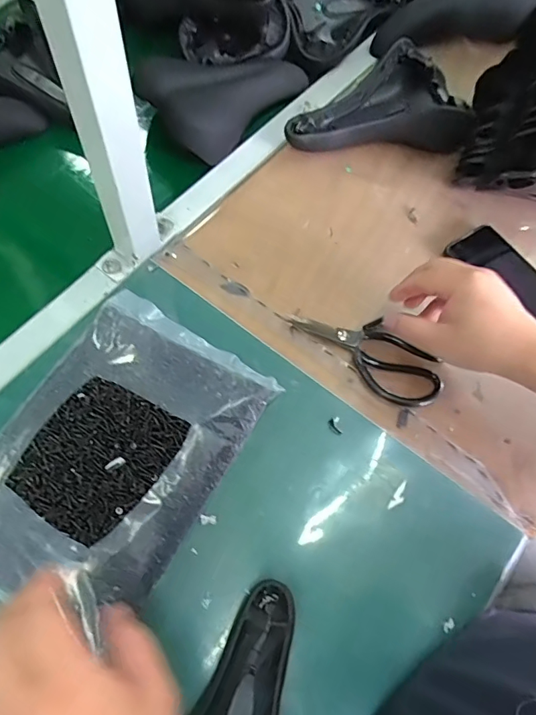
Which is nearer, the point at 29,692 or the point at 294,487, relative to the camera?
the point at 29,692

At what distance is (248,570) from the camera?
414mm

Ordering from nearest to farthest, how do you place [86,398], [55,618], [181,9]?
[55,618] < [86,398] < [181,9]

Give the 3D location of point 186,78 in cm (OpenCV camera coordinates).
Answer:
(-10.3, -34.8, 59.2)

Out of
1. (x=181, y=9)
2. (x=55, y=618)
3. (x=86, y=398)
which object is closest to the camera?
(x=55, y=618)

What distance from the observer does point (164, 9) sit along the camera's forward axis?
2.342 ft

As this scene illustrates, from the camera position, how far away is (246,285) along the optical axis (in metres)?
0.556

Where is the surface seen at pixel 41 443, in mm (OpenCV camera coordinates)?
(-209, 79, 409)

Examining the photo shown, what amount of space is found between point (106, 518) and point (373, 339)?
335 millimetres

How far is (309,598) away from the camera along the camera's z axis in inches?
16.11

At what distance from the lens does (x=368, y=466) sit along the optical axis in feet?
1.522

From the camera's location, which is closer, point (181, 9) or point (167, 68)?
point (167, 68)

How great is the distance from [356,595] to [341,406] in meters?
0.182

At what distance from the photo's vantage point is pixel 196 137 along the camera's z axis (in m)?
0.579

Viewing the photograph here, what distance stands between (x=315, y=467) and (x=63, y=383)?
26.3cm

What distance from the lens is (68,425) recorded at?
417mm

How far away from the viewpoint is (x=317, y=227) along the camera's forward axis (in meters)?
0.602

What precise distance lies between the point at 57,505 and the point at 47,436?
0.210ft

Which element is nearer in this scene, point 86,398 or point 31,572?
point 31,572

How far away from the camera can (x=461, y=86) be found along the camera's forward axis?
31.88 inches

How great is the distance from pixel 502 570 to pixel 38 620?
39.0 centimetres

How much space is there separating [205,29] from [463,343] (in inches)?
24.77

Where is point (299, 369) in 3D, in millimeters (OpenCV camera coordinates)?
(34, 14, 511)
